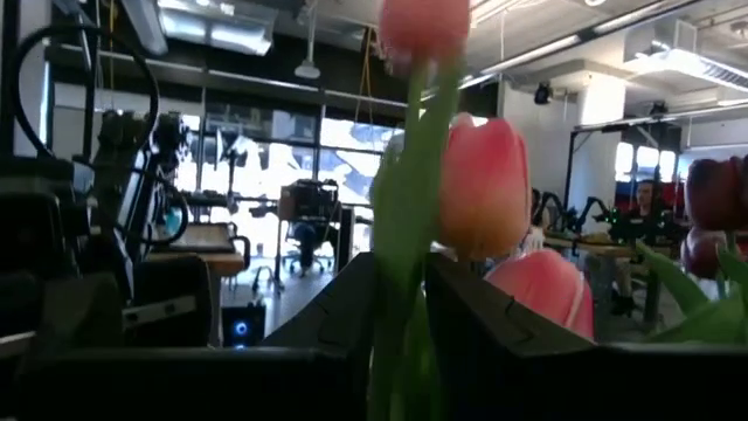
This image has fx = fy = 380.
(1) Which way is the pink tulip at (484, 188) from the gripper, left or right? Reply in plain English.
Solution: I'd say right.
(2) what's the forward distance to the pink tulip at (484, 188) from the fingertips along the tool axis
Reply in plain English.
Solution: 1.4 cm ahead.
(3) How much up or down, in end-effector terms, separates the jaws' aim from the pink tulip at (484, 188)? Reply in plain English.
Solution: Move 2.0 cm up.
